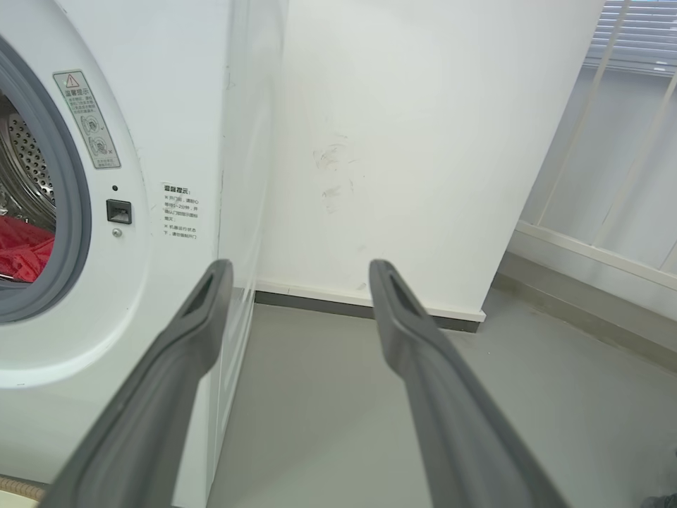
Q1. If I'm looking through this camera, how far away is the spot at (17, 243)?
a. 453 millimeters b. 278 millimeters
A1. a

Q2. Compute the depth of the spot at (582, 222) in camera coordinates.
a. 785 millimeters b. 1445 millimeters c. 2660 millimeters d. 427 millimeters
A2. b

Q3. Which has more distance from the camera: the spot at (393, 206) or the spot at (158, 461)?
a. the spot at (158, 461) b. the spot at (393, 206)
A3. b

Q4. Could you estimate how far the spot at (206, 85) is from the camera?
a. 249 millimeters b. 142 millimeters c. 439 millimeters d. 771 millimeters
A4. a

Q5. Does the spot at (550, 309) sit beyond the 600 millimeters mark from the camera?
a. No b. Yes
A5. b

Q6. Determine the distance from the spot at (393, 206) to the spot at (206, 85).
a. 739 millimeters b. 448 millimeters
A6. a

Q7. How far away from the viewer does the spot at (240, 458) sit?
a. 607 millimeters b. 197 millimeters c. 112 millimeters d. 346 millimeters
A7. a

